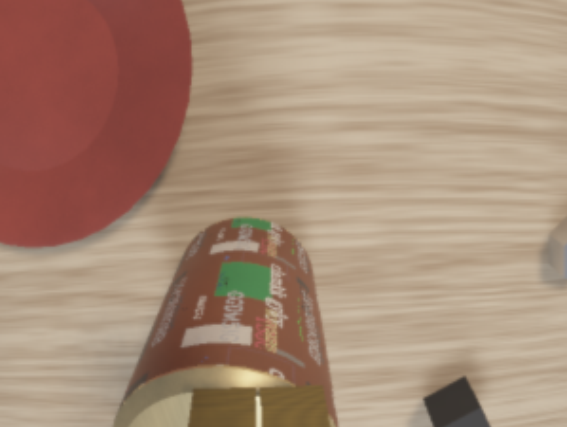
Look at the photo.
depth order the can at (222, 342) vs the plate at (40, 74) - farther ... The plate
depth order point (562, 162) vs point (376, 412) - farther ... Point (376, 412)
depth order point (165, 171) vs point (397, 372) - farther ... Point (397, 372)
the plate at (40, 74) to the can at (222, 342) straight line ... 0.157m
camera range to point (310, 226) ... 0.221m
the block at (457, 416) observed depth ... 0.227m
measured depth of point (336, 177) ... 0.214m
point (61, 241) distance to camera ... 0.203m
